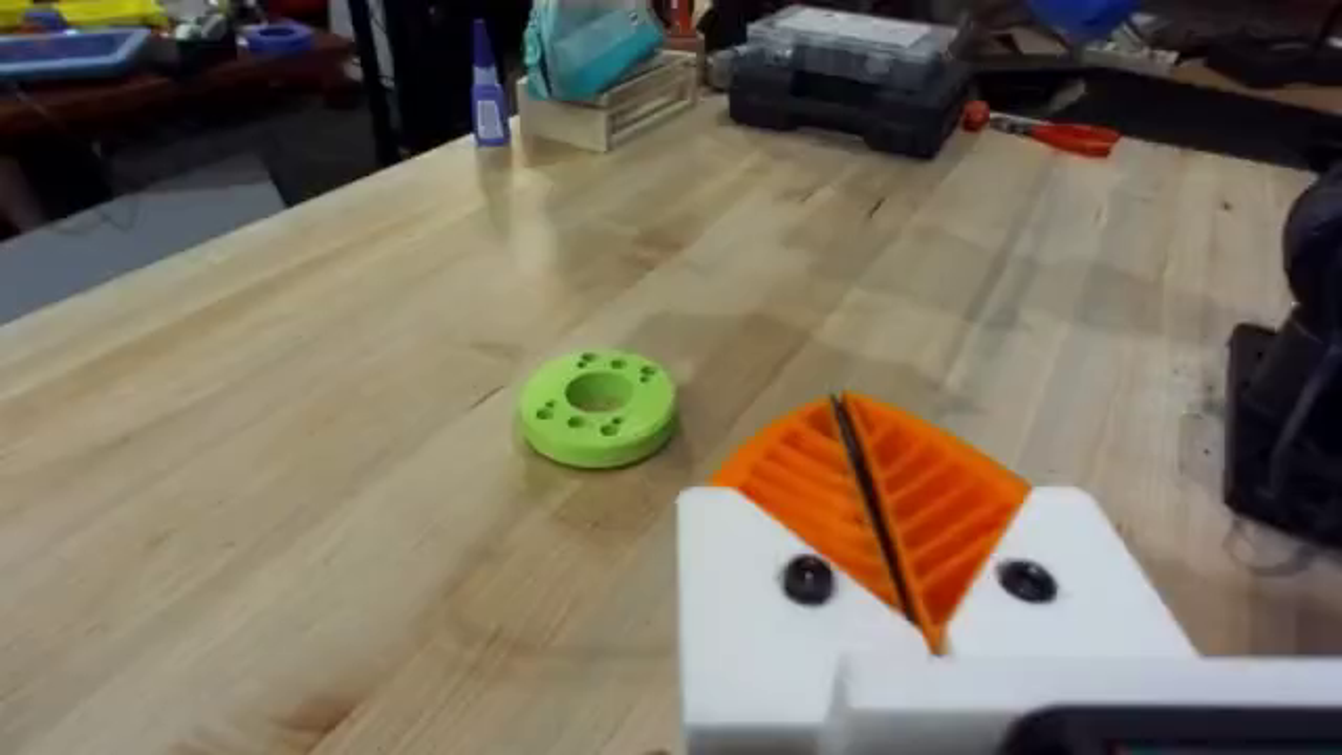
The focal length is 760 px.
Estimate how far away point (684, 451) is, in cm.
42.2
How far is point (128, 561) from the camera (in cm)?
35.4
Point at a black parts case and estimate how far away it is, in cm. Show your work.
Position in the image: (860, 74)
Endpoints: (736, 53), (962, 97)
Size in the image = √((962 − 736)² + (97 − 53)²) = 230 px
Physical size ≈ 24.3 cm
Distance from the camera = focal length × physical size ÷ size in the image = 760 × 24.3 ÷ 230 = 80.3 cm
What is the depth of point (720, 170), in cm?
74.2
